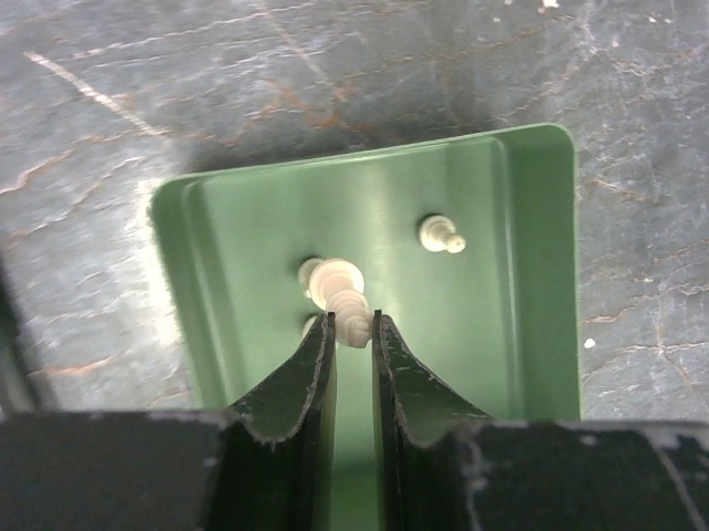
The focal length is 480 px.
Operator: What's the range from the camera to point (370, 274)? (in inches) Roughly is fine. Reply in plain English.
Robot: Judging by eye, point (370, 274) is 10 inches from the camera.
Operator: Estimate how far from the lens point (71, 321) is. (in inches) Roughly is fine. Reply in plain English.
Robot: Point (71, 321) has a depth from the camera of 10 inches.
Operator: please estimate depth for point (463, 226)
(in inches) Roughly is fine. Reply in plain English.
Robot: Point (463, 226) is at a depth of 11 inches.
